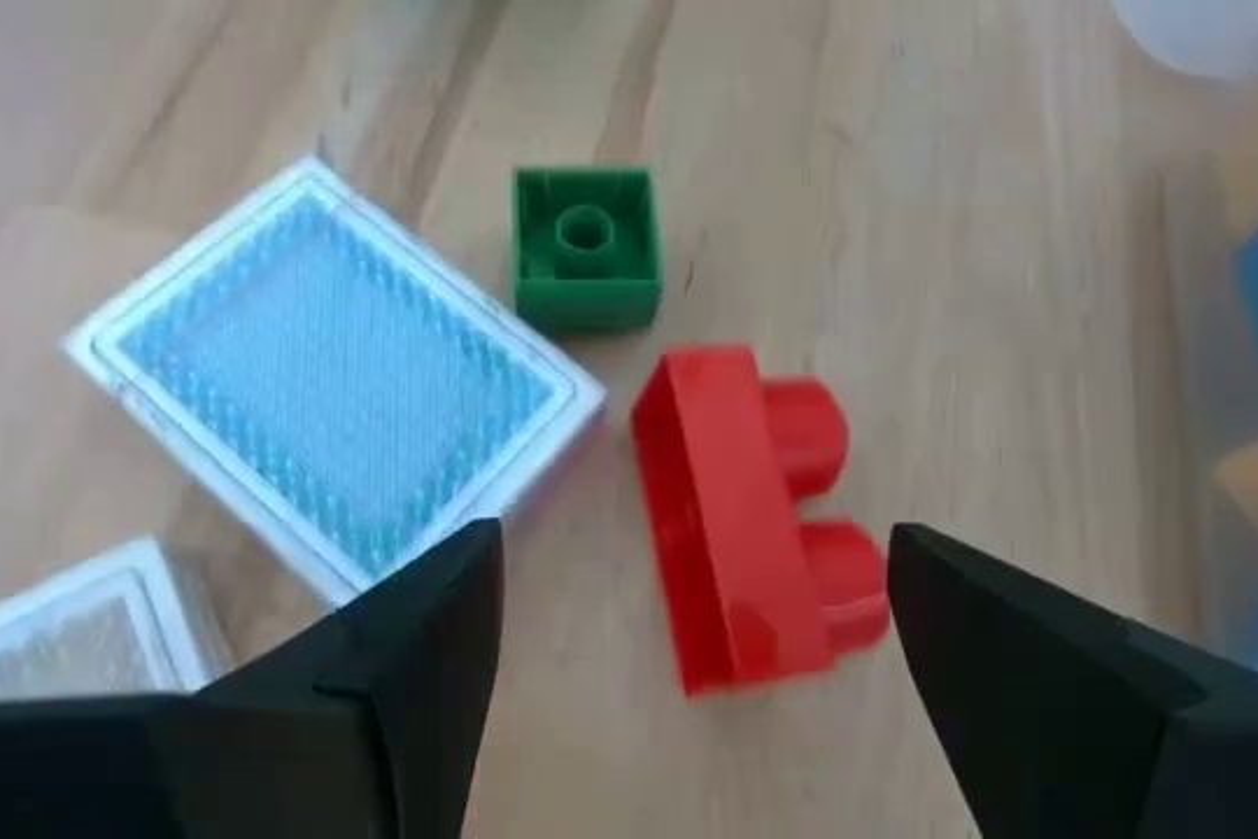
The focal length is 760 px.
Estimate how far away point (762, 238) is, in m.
0.197
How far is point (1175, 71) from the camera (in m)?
0.237
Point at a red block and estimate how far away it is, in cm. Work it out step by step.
Pixel: (776, 590)
Opposite edges: (726, 347), (793, 673)
Span in pixels = sqrt((793 - 726)**2 + (673 - 347)**2) = 333 px
Physical span ~ 6.3 cm
Distance from the camera = focal length * physical span / span in pixels = 760 * 6.3 / 333 = 14.4 cm
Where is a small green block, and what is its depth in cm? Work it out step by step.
Pixel: (585, 208)
Opposite edges: (585, 167), (589, 330)
Span in pixels = sqrt((589 - 585)**2 + (330 - 167)**2) = 163 px
Physical span ~ 3.7 cm
Distance from the camera = focal length * physical span / span in pixels = 760 * 3.7 / 163 = 17.3 cm
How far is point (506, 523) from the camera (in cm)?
15.3
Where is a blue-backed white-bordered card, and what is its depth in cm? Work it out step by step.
Pixel: (336, 381)
Opposite edges: (220, 497), (441, 263)
Span in pixels = sqrt((441 - 220)**2 + (497 - 263)**2) = 322 px
Physical span ~ 6.4 cm
Distance from the camera = focal length * physical span / span in pixels = 760 * 6.4 / 322 = 15.1 cm
